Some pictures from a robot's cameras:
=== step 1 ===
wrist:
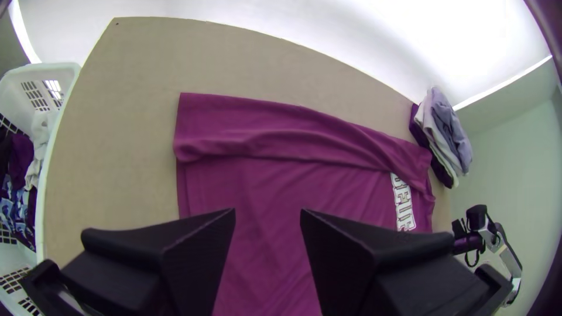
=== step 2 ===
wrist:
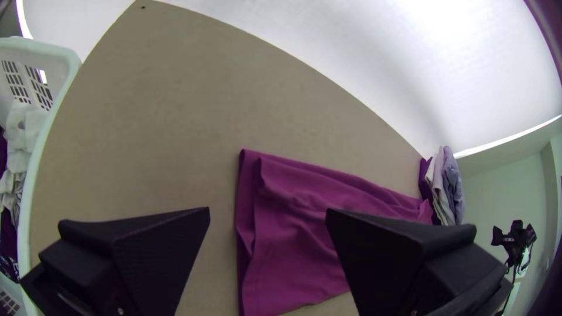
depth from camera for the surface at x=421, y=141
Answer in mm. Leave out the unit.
620
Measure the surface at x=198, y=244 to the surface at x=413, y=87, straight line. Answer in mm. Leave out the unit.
576
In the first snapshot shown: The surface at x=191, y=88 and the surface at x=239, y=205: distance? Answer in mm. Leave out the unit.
197
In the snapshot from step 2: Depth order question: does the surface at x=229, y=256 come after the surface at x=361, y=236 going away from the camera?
Yes
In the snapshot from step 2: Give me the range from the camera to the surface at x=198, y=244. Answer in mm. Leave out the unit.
93
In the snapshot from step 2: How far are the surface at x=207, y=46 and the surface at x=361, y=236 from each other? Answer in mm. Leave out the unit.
271
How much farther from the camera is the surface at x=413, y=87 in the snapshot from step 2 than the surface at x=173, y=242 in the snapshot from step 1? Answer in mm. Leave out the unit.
357
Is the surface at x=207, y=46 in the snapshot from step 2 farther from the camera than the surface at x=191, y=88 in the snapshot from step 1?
No
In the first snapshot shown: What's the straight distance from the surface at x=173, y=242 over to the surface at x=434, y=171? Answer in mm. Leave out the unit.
805
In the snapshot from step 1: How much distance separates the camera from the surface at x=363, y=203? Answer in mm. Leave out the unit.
361
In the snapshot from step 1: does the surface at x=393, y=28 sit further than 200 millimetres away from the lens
Yes
